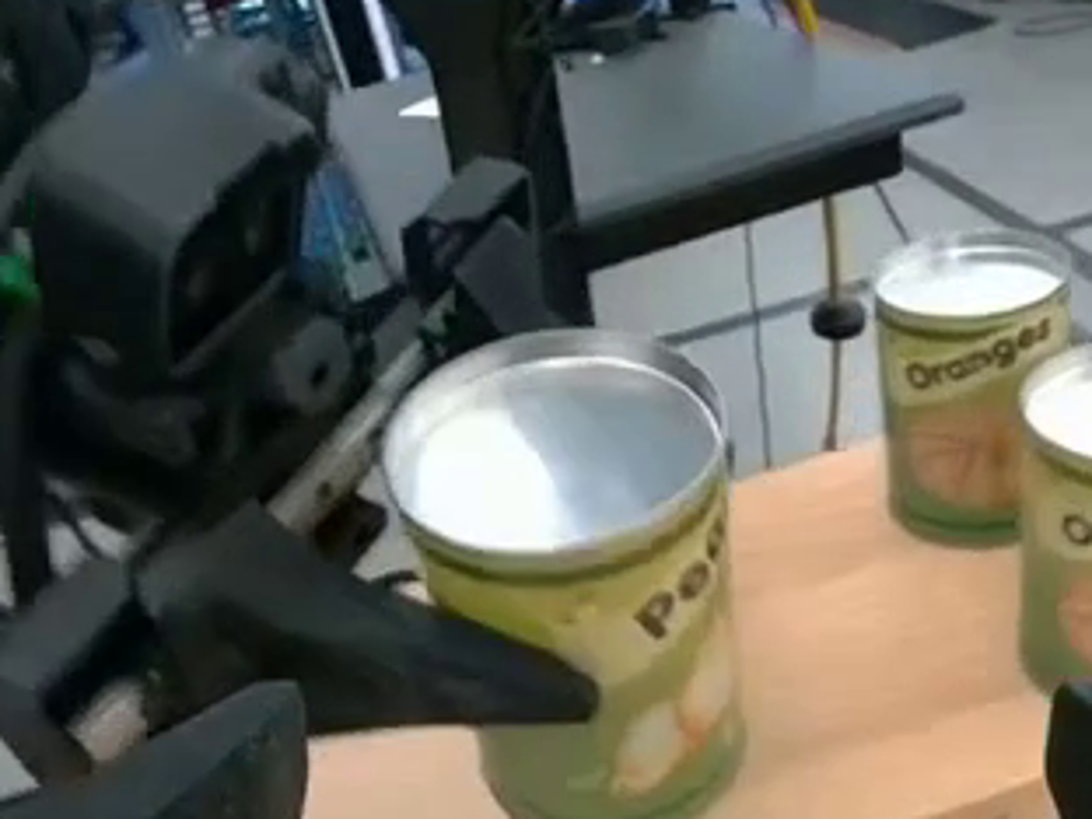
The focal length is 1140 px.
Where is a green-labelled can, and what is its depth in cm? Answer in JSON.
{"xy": [971, 288], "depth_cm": 39.1}
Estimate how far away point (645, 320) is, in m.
2.813
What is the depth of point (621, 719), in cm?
24.0
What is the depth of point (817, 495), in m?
0.479
